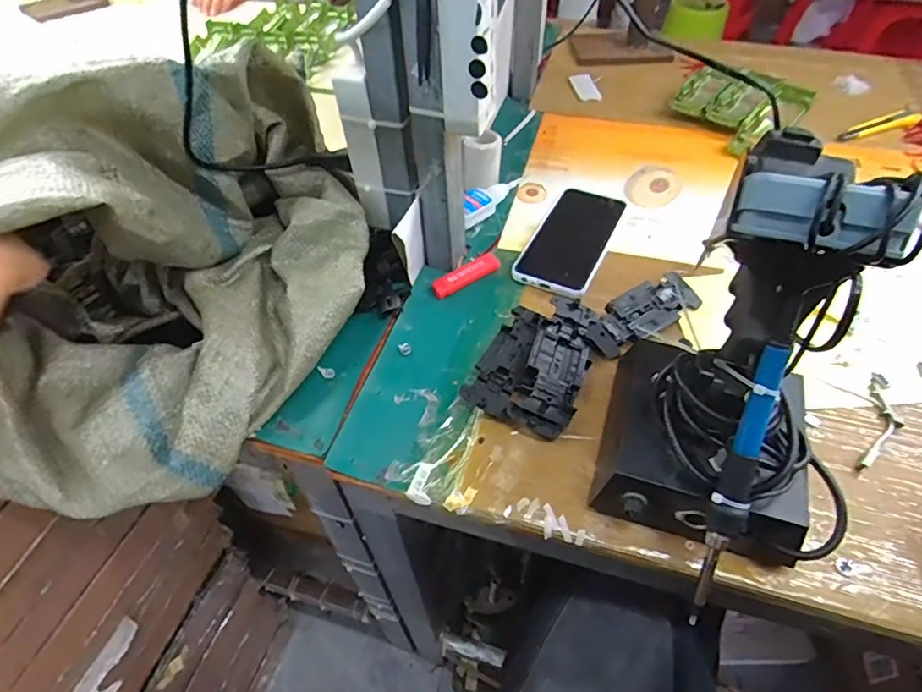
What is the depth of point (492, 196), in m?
0.620
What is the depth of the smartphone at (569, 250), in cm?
59.3
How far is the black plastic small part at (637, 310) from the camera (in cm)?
51.4
